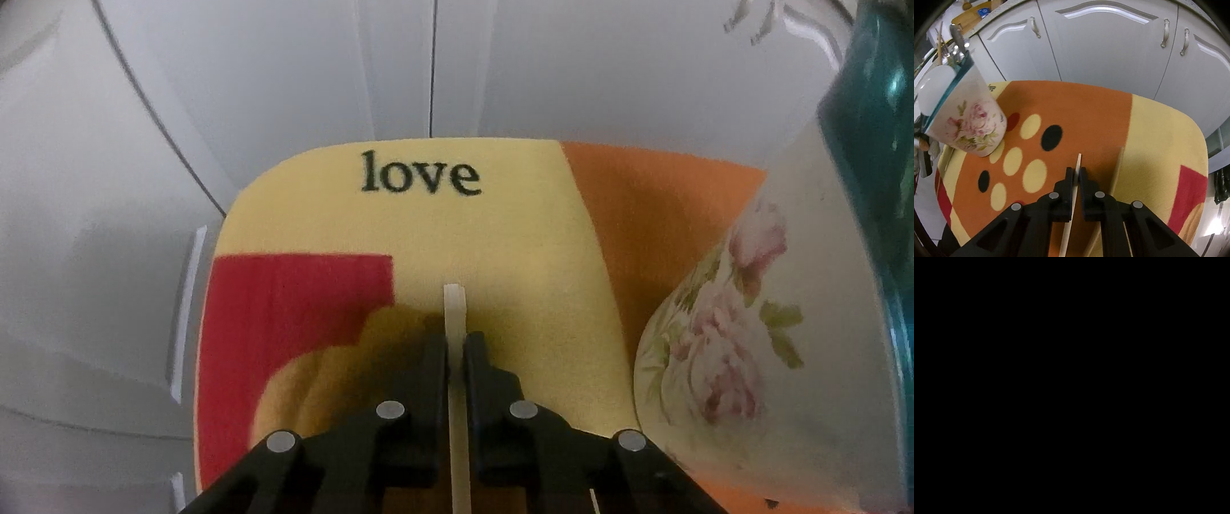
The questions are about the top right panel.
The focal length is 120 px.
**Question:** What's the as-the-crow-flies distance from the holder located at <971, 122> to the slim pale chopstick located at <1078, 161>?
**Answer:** Roughly 13.4cm

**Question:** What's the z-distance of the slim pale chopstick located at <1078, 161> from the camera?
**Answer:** Roughly 13.3cm

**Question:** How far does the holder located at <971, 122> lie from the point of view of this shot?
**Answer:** Roughly 10.4cm

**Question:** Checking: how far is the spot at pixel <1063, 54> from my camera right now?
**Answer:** Roughly 40.4cm

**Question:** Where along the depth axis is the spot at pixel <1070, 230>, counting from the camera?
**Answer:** Roughly 10.1cm

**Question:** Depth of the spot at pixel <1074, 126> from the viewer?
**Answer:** Roughly 15.5cm

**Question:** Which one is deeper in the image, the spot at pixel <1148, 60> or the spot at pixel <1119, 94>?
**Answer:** The spot at pixel <1148, 60>

